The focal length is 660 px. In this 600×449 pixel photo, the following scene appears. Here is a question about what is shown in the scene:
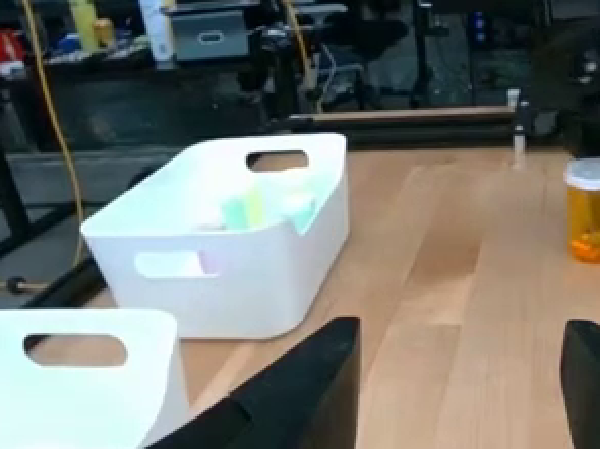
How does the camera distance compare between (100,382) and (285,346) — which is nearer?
(100,382)

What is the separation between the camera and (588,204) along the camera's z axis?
441mm

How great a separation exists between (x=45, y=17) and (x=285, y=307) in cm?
254.3

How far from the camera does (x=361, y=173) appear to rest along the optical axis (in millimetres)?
723

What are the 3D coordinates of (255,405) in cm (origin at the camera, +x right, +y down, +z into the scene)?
(-0.5, 2.0, 7.5)

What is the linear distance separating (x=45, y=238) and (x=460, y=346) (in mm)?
2784

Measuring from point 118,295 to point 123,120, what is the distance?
3223 millimetres

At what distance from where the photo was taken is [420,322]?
43.1 cm

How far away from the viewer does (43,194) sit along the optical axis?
3398 mm

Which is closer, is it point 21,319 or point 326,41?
point 21,319

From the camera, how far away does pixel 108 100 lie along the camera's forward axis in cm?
353.4

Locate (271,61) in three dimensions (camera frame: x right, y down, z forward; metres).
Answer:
(-0.078, -0.500, 2.077)

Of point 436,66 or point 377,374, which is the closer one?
point 377,374

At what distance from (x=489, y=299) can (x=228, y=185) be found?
25.7 cm

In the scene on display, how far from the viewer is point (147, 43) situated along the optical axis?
7.393 ft

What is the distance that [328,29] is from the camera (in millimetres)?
2587

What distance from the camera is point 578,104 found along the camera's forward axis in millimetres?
435
